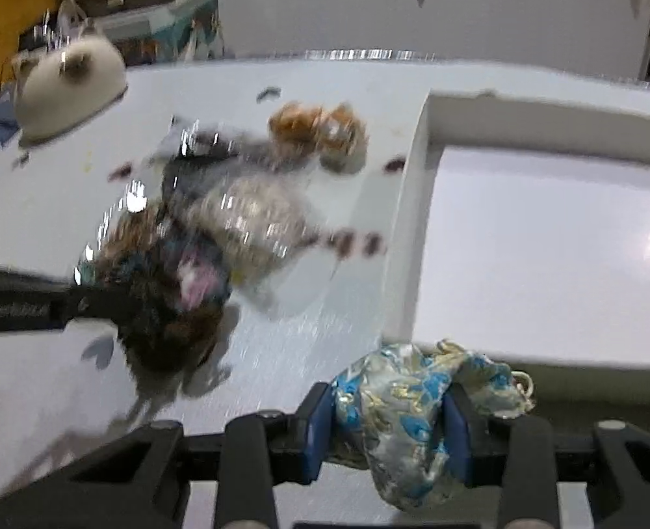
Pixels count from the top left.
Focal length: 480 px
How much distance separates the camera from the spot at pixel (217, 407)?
0.280 m
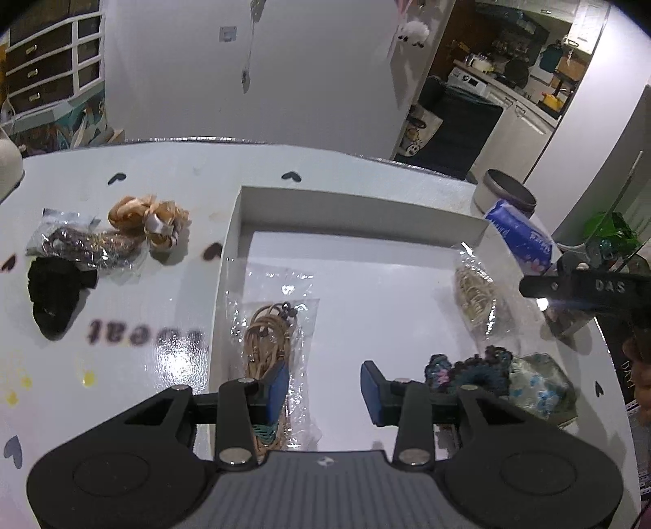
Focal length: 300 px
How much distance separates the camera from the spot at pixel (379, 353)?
0.265 m
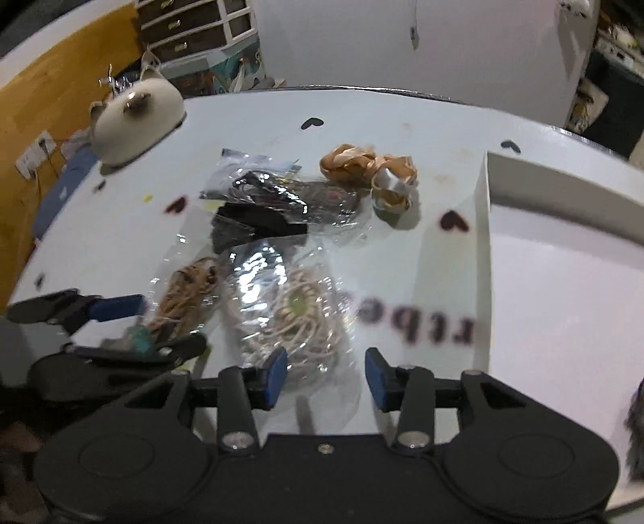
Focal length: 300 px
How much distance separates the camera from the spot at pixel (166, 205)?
0.311 m
